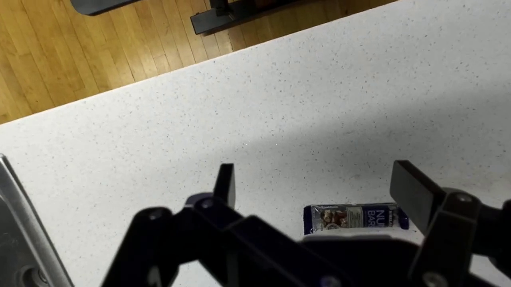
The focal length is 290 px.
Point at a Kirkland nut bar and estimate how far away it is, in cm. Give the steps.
Position in the image: (336, 216)
Opposite edges: (355, 204), (356, 227)
Span in the image = √((356 − 355)² + (227 − 204)²) = 23 px
Physical span ≈ 3.5 cm
Depth = focal length × physical span / span in the image = 290 × 3.5 / 23 = 44.1 cm
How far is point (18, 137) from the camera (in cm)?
46.9
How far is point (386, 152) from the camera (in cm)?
43.9
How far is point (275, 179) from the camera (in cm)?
46.0
